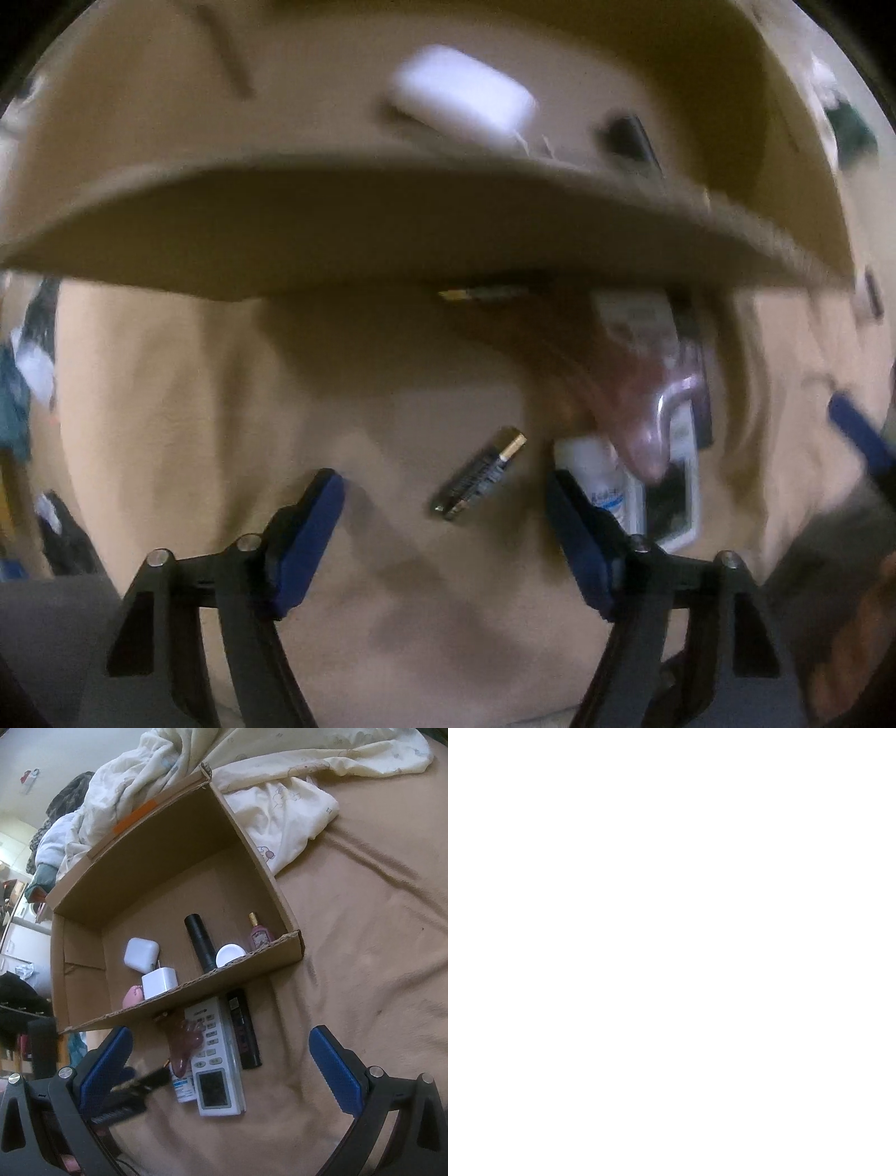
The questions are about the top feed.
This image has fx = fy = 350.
**Question:** Judge whether pixel [424, 94] lies more than 0.05 m away from the camera. Answer in JSON.
**Answer:** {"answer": true}

**Question:** Camera-to-battery near [481, 476] range, in m? Answer in JSON.
**Answer:** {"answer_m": 0.122}

**Question:** what is distance of the small white bottle near [597, 476] to the camera
Give it in m. Answer in JSON.
**Answer:** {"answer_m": 0.112}

